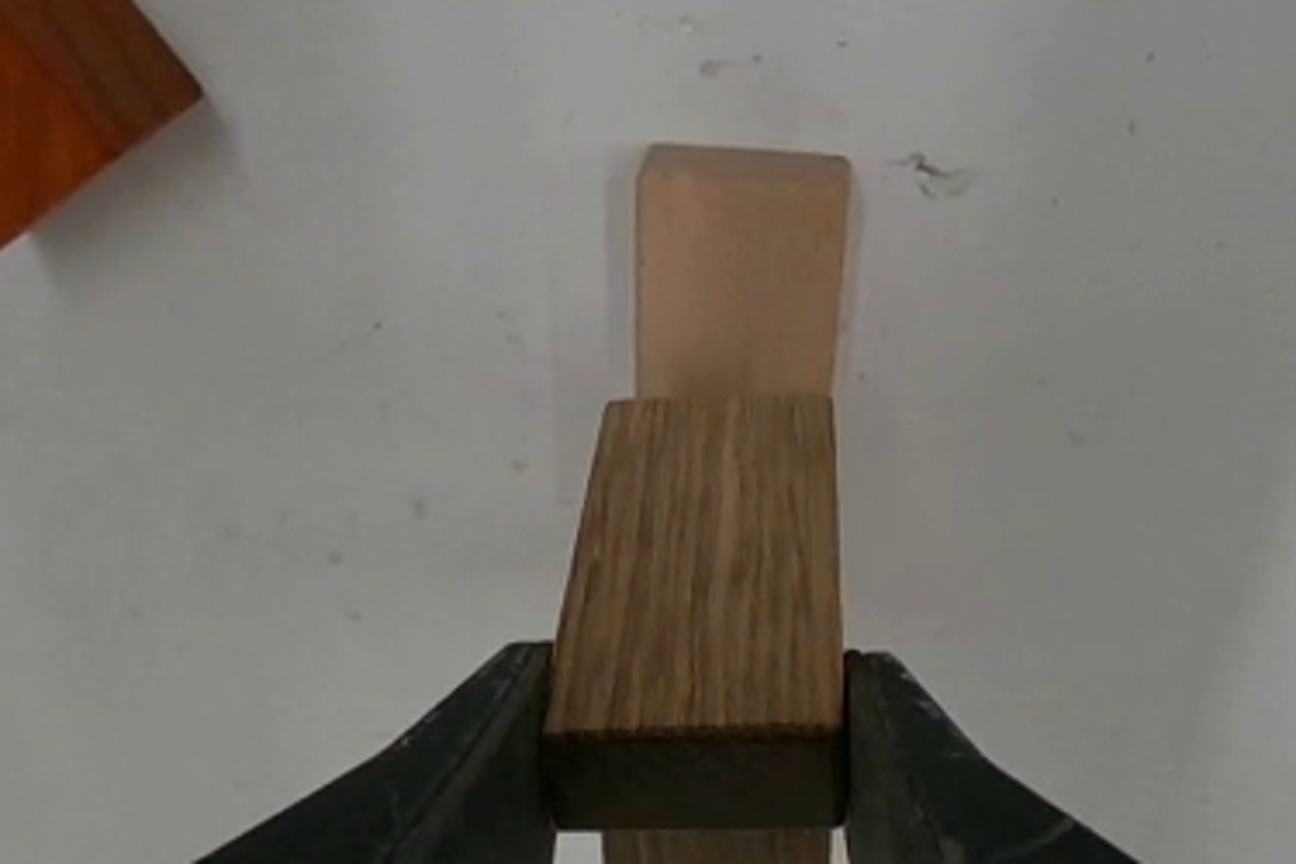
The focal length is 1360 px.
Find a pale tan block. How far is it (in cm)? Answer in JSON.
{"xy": [744, 260], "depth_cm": 19.2}
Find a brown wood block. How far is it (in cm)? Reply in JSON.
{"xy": [706, 578], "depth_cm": 14.6}
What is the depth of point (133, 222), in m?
0.210
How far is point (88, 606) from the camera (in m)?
0.254
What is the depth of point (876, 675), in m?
0.130
